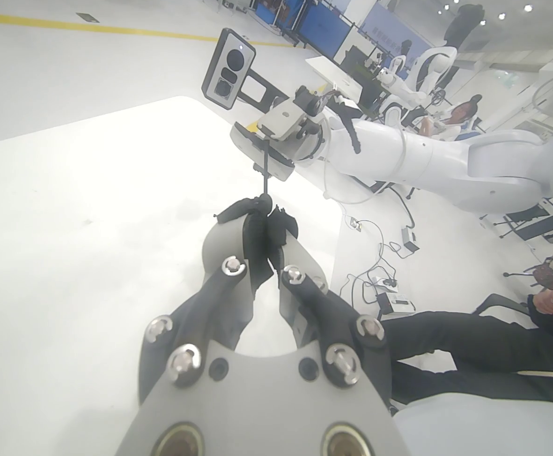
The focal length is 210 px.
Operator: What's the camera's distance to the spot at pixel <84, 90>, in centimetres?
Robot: 124.6 cm
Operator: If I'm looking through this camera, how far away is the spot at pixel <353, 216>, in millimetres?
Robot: 2058 mm
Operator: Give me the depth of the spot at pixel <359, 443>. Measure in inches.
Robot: 1.9 in
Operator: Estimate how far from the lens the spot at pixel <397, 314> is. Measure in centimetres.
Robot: 149.3 cm
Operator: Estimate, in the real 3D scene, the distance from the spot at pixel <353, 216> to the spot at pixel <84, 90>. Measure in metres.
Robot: 2.256 m
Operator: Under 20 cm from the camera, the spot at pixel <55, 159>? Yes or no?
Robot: no
